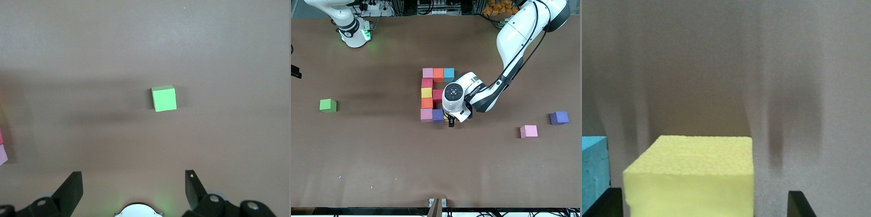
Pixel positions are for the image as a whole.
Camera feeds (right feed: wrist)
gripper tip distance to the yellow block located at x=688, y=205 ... 4.7 cm.
